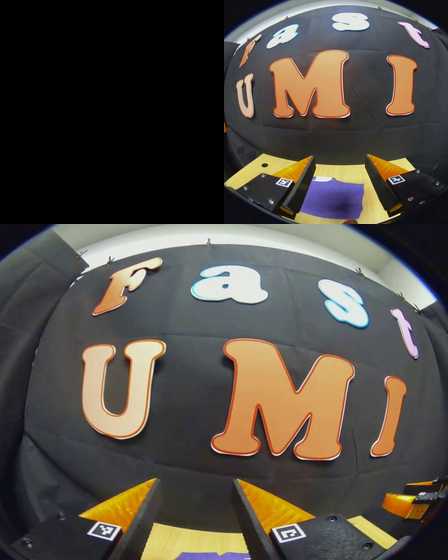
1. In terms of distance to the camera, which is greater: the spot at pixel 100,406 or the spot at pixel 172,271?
The spot at pixel 172,271.
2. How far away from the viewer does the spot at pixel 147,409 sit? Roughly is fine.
Approximately 433mm.
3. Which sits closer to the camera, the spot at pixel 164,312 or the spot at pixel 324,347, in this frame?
The spot at pixel 324,347.
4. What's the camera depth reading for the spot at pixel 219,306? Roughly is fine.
Approximately 474mm.
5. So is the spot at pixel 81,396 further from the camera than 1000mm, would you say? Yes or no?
No.
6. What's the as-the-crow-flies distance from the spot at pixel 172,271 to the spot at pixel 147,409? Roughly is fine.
Approximately 579mm.
